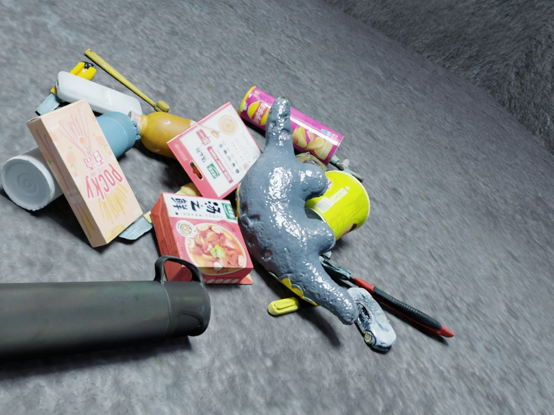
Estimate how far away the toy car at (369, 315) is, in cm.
76.3
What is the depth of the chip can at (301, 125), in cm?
107.2
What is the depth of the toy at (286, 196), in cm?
75.3
